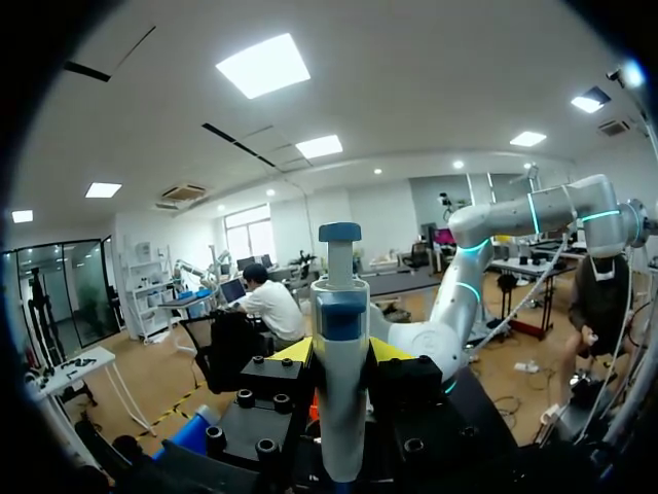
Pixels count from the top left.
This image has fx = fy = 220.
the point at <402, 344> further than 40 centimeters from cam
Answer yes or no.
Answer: no
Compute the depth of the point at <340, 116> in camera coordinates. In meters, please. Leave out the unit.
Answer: 2.156
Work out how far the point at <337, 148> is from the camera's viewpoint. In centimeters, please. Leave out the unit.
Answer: 302.9
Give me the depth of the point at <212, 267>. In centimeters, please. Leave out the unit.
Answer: 288.3
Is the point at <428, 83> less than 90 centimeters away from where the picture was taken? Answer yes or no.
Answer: no
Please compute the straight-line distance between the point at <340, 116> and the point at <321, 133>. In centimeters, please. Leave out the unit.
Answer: 42.9
